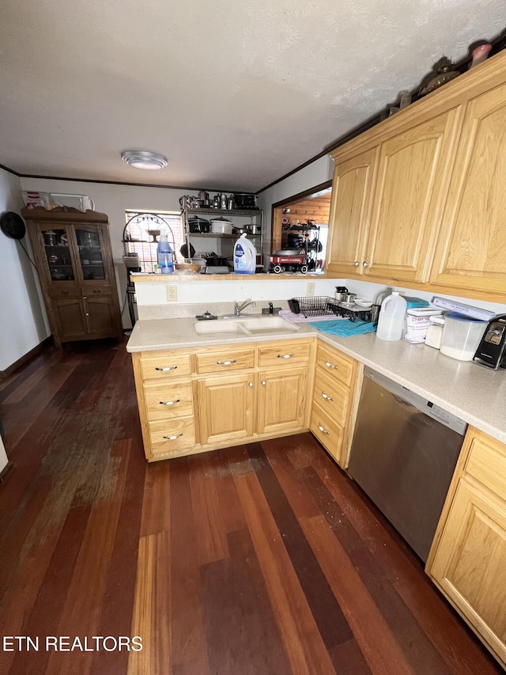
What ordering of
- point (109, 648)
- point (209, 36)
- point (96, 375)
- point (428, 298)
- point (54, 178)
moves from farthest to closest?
point (54, 178)
point (96, 375)
point (428, 298)
point (209, 36)
point (109, 648)

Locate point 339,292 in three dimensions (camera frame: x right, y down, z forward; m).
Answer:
(0.78, -0.41, 2.36)

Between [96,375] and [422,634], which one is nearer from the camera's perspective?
[422,634]

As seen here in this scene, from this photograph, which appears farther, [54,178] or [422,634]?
[54,178]

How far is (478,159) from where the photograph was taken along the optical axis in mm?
1125

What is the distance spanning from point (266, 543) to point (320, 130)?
2.85 m

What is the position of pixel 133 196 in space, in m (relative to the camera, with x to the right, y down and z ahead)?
(-1.81, -2.13, 3.97)

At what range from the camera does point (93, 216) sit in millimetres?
3559

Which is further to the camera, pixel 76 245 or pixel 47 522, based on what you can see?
pixel 76 245

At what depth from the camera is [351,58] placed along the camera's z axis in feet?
4.37

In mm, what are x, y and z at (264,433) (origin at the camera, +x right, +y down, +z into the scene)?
(87, 724, 1988)

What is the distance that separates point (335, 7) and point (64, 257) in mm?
4025

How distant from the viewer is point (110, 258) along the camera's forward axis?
12.6 ft

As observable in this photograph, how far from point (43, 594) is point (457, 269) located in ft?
7.69

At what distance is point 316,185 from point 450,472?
2696 mm

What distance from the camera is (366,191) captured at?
173 centimetres

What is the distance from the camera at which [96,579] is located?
1.18 meters

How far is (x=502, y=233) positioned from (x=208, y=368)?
1569 mm

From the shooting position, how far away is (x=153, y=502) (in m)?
1.55

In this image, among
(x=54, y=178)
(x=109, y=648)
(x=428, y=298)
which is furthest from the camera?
(x=54, y=178)

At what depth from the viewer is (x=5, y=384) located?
2.79 m

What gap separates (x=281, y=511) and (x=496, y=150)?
1.98 metres

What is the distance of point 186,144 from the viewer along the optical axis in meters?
2.39
